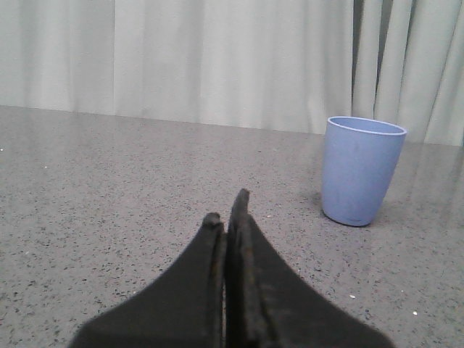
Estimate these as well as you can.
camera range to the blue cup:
343 millimeters
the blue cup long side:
122 millimeters
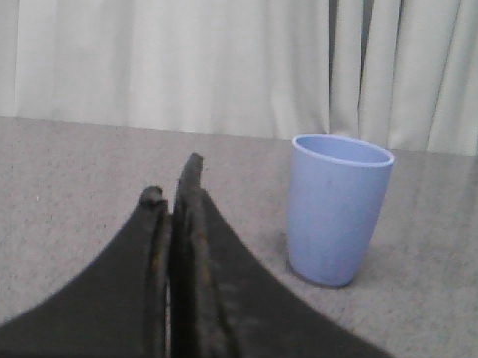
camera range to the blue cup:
359 millimeters
